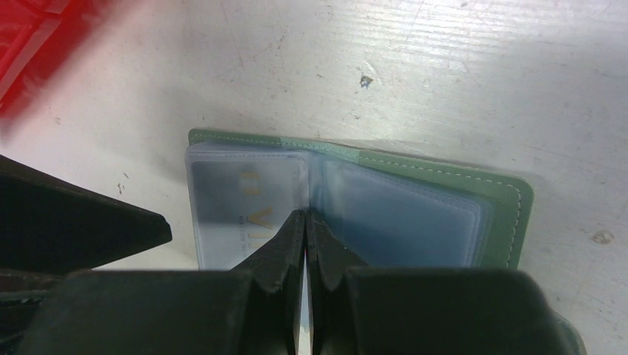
(1) depth from camera for the spot at x=502, y=338
1: 0.058 metres
2: 0.029 metres
Solution: 2: 0.029 metres
(2) Need depth of the spot at x=512, y=41 from the camera.
1: 0.099 metres
2: 0.062 metres
3: 0.158 metres
Solution: 1: 0.099 metres
(3) Report the point-to-point distance between the spot at x=502, y=338 and the spot at x=106, y=13.
1: 0.471 metres
2: 0.242 metres
Solution: 2: 0.242 metres
(4) How far do you reckon the spot at x=246, y=205 is from the spot at x=132, y=234?
1: 0.052 metres
2: 0.023 metres
3: 0.034 metres
Solution: 1: 0.052 metres
(5) Estimate the real-world distance between the spot at x=512, y=41 and the spot at x=87, y=157.
1: 0.280 metres
2: 0.435 metres
Solution: 1: 0.280 metres
(6) How much farther than the spot at x=246, y=205 is the spot at x=87, y=157 from the camera?
1: 0.147 metres
2: 0.093 metres
Solution: 2: 0.093 metres
(7) Along the viewing direction, how far away is the spot at x=106, y=13?
1: 0.116 metres
2: 0.190 metres
3: 0.070 metres
Solution: 2: 0.190 metres
